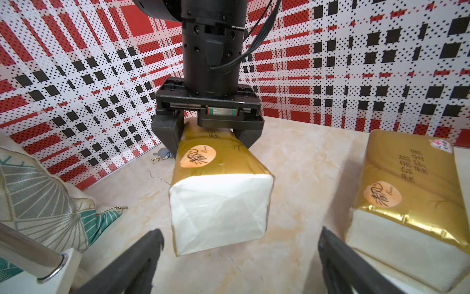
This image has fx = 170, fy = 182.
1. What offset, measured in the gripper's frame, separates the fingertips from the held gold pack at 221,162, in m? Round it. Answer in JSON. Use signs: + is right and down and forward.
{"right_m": -0.01, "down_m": -0.02, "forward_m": 0.05}
